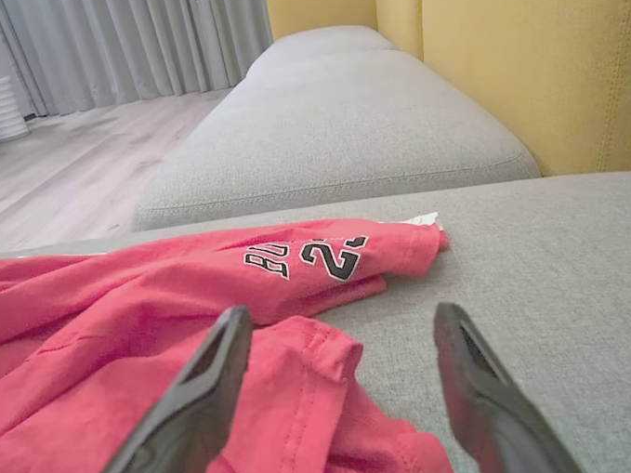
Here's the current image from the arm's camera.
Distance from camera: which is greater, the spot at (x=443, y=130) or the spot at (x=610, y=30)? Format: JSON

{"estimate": "spot at (x=443, y=130)"}

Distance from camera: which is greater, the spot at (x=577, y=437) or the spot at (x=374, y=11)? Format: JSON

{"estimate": "spot at (x=374, y=11)"}

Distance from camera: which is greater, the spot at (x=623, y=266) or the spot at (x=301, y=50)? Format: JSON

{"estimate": "spot at (x=301, y=50)"}

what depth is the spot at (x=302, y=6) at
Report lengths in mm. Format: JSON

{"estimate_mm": 2543}

